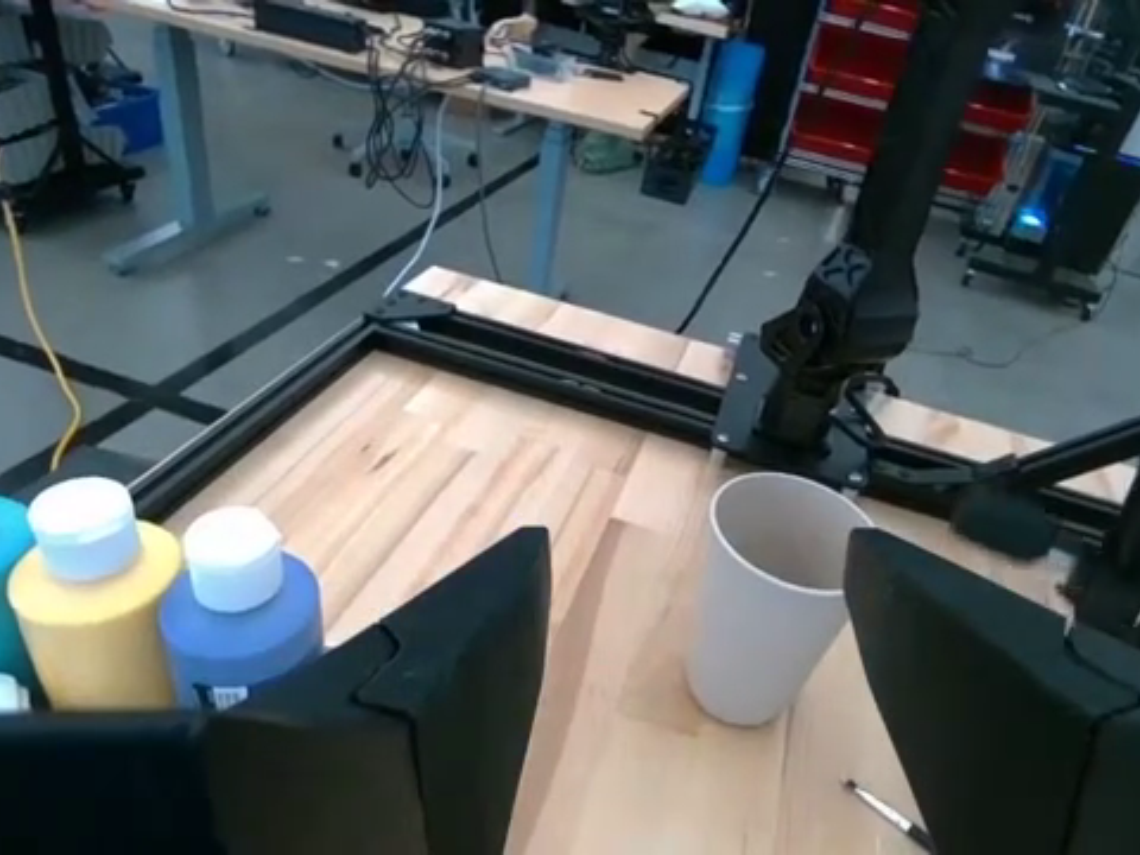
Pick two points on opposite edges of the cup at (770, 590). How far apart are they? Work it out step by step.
True span ~ 13.6 cm
Opposite edges: (736, 725), (799, 479)
Span in the image = sqrt((799 - 736)**2 + (725 - 479)**2) = 254 px
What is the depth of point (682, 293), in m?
2.961
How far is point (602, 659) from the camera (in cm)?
43.5
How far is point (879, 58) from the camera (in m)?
3.894
